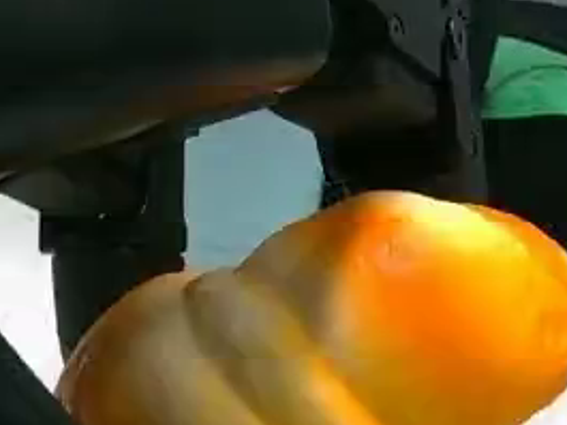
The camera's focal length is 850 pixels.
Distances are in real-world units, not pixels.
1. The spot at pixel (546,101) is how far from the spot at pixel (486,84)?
4.7 cm.
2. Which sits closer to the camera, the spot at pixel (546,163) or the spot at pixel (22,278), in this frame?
The spot at pixel (22,278).
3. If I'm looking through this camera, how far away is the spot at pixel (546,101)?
51.3 cm.
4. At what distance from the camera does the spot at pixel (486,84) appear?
54.7 cm.
